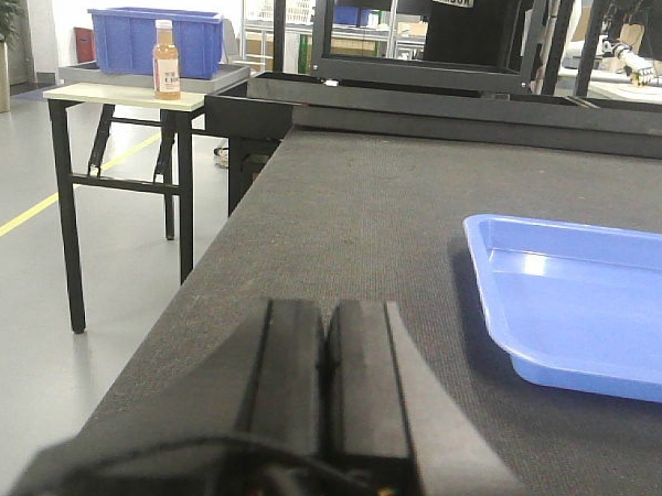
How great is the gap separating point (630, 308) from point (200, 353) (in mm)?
358

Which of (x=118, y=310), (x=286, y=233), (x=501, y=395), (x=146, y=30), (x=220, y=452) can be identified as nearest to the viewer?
(x=220, y=452)

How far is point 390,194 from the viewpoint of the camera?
27.67 inches

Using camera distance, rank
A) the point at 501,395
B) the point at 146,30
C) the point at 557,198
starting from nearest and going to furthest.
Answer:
the point at 501,395 < the point at 557,198 < the point at 146,30

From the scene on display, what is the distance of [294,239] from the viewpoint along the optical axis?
21.57 inches

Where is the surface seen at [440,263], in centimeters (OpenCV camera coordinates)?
(10.4, 1.5, 52.1)

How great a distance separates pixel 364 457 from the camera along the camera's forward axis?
73mm

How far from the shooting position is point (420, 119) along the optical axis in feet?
3.24

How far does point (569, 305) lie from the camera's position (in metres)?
0.47

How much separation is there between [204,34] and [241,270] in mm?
1137

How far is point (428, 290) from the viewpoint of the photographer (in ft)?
1.54

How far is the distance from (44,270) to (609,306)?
2032 millimetres

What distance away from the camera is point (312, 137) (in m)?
0.96

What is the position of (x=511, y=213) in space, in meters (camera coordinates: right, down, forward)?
(0.220, -0.043, 0.674)

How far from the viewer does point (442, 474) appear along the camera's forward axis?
0.07 m

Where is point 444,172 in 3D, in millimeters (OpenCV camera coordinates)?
(167, -112, 809)

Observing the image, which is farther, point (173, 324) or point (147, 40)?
point (147, 40)

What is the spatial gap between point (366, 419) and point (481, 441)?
0.63 inches

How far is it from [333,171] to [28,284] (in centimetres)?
159.6

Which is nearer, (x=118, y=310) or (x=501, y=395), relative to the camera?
(x=501, y=395)

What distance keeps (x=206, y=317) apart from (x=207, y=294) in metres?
0.04

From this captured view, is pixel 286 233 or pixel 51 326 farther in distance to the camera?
pixel 51 326

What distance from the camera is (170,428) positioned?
7.0 centimetres
